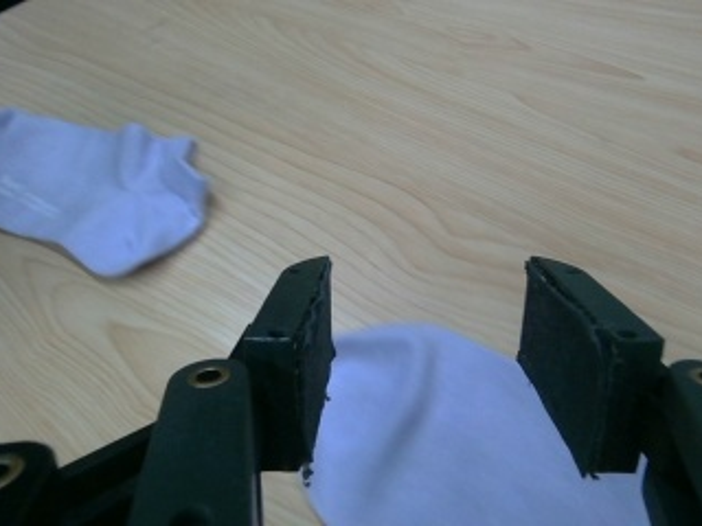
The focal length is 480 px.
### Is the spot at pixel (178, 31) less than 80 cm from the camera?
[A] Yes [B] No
[A] Yes

